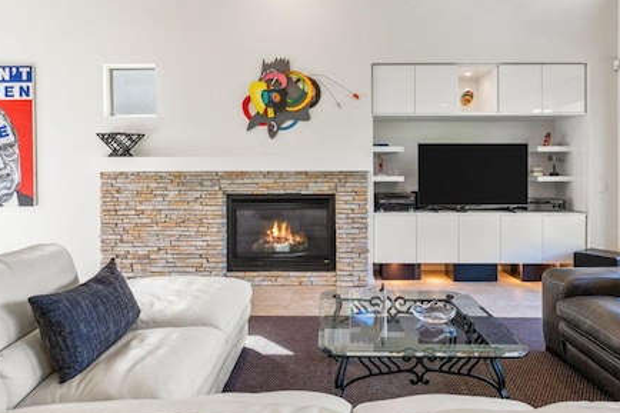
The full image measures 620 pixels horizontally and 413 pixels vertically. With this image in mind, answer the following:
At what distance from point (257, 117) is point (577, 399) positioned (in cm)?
339

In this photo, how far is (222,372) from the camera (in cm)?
210

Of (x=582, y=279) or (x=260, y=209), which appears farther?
(x=260, y=209)

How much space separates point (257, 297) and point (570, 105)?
3795 millimetres

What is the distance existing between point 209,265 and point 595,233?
4082 millimetres

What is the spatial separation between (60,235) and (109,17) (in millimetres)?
2356

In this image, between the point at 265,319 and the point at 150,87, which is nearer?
the point at 265,319

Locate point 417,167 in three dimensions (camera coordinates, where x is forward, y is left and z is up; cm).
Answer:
(454, -123, 45)

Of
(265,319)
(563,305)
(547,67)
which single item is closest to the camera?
(563,305)

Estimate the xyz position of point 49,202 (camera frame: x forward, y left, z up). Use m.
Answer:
(4.30, 2.77, 0.06)

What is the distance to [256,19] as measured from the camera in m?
4.09

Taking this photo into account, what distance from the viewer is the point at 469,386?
89.8 inches

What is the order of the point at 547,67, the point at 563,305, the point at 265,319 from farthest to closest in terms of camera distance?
1. the point at 547,67
2. the point at 265,319
3. the point at 563,305

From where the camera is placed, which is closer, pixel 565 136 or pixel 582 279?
pixel 582 279

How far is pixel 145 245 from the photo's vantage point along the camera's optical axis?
428 centimetres

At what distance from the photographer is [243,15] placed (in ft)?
13.4

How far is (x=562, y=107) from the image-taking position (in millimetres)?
4142

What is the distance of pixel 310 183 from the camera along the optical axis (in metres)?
4.23

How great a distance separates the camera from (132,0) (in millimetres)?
4077

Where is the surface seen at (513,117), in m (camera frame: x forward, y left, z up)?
(4.41, -2.27, 1.00)

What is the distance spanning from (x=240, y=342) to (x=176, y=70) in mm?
2926

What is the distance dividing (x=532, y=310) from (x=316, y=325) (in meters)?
1.91

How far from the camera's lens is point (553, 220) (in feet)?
14.0
